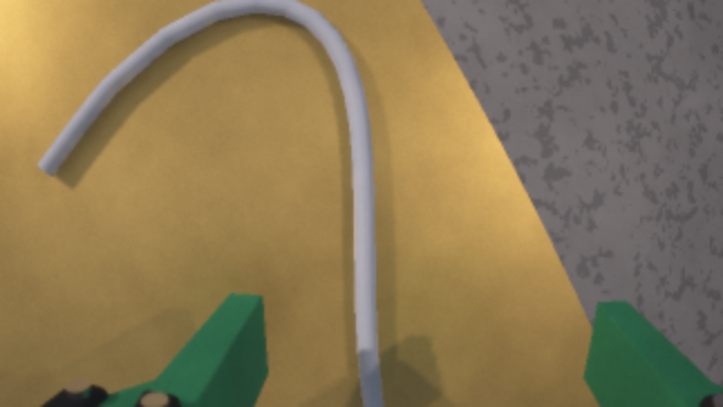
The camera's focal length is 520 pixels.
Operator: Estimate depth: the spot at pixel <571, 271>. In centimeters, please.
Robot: 17.4 cm
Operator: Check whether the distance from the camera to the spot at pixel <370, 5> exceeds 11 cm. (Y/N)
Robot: Y
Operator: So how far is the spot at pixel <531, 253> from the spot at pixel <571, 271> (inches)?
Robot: 0.7 in
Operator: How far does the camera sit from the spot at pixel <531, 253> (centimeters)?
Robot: 17.1 cm
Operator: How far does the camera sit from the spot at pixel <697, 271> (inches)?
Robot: 7.3 in
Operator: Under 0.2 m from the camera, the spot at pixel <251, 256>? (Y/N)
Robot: Y
